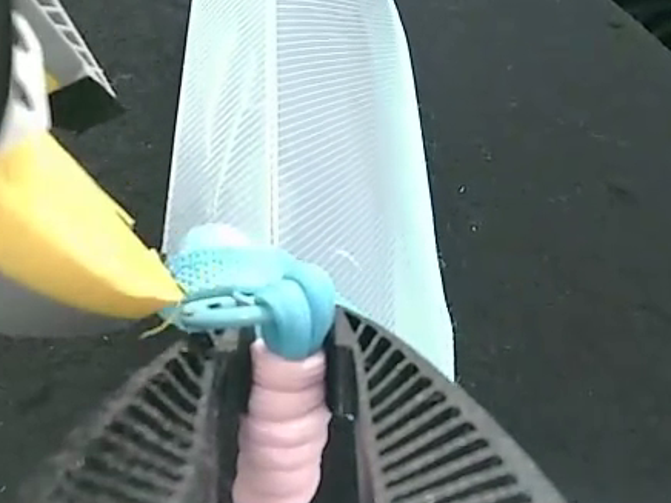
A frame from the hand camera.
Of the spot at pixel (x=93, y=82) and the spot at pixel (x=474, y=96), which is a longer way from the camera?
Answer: spot at pixel (x=474, y=96)
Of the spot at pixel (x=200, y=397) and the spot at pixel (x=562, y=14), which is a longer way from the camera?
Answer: spot at pixel (x=562, y=14)
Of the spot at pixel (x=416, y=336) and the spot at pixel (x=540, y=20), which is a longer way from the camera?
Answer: spot at pixel (x=540, y=20)
